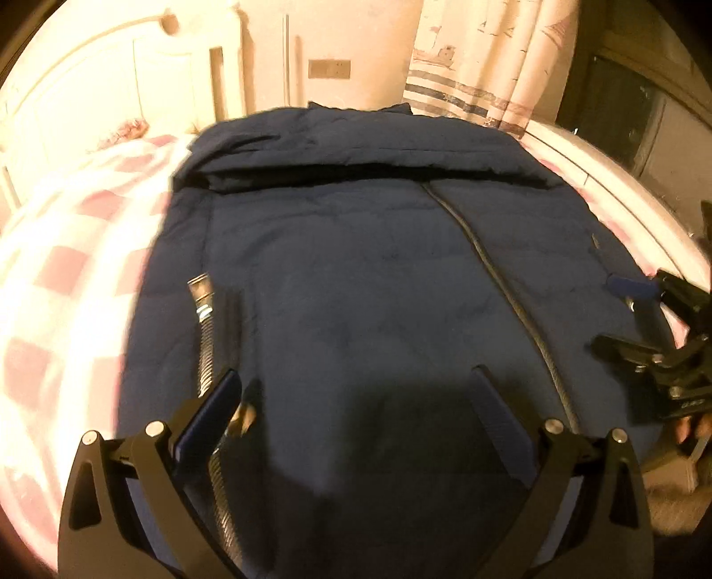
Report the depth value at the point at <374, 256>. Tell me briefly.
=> 17.5 centimetres.
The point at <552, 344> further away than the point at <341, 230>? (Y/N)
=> N
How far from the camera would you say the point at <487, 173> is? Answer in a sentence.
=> It's about 26.7 centimetres away.
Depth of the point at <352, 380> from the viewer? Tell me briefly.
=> 12.1 centimetres, roughly.
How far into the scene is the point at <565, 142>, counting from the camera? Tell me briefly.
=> 42.7 centimetres from the camera.
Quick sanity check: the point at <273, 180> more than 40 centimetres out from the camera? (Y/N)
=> N
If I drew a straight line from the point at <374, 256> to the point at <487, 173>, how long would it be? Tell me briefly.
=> Close to 20.2 centimetres.
